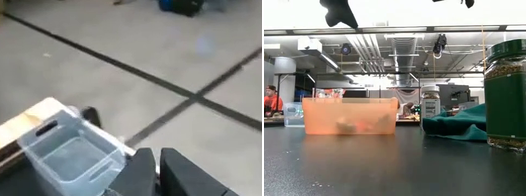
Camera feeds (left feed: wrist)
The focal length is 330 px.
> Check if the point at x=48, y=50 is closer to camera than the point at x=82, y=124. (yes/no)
no
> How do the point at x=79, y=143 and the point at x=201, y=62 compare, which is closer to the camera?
the point at x=79, y=143
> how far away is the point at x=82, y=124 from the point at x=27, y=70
246 cm
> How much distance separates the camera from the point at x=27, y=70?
302 cm
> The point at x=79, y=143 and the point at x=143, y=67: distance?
202 cm
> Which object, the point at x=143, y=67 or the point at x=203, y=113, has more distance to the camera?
the point at x=143, y=67
